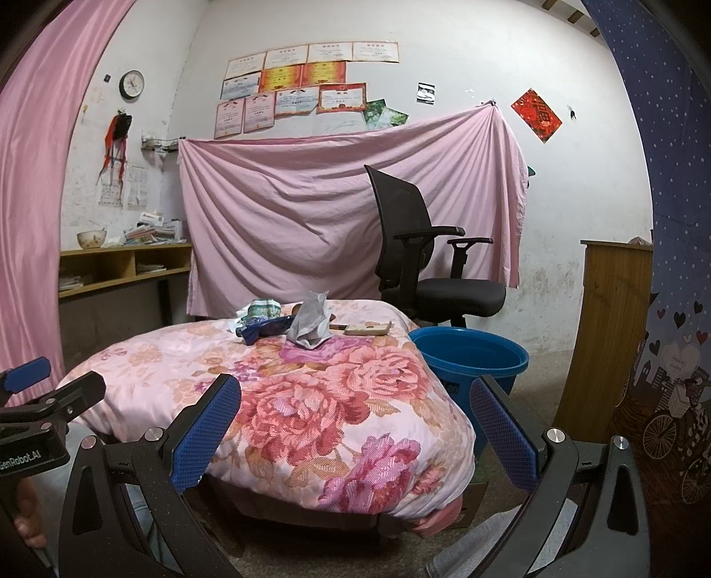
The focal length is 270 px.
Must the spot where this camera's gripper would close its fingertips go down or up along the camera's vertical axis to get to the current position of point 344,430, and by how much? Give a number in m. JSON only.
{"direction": "down", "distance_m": 0.080}

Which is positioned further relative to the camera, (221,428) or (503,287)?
(503,287)

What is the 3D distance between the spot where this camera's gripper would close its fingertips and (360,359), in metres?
0.23

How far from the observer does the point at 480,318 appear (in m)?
1.42

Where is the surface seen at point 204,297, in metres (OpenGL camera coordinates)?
(-0.837, -0.006, -1.378)

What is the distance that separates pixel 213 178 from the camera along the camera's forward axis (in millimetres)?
1269

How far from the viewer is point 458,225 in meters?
1.32

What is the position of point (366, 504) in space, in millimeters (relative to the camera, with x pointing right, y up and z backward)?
(11, -157, -162)

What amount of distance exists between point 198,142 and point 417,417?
5.701 feet

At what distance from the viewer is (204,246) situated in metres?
1.31

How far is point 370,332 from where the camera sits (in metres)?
0.45

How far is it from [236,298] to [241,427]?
1.25 meters

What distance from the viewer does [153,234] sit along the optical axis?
110.0 cm

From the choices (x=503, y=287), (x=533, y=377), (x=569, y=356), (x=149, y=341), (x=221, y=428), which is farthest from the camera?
(x=569, y=356)

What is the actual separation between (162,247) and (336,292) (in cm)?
90.5

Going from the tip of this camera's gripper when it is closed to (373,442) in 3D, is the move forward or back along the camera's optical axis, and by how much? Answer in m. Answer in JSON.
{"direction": "forward", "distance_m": 0.078}

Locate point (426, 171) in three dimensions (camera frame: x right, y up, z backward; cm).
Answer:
(38.2, 64.8, -127.9)

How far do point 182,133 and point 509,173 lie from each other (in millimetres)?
1996

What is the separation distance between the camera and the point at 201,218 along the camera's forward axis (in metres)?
1.29

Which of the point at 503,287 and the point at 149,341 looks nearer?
the point at 149,341

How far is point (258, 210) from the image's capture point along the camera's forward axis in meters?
1.31

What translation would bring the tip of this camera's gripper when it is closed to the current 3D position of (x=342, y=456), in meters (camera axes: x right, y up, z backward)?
(-0.010, -0.096, -0.070)

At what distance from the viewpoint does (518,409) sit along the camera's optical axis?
2.96 inches

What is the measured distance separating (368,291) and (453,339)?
765 millimetres

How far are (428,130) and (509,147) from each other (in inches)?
18.07

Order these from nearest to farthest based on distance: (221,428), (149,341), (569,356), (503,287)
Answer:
(221,428) < (149,341) < (503,287) < (569,356)
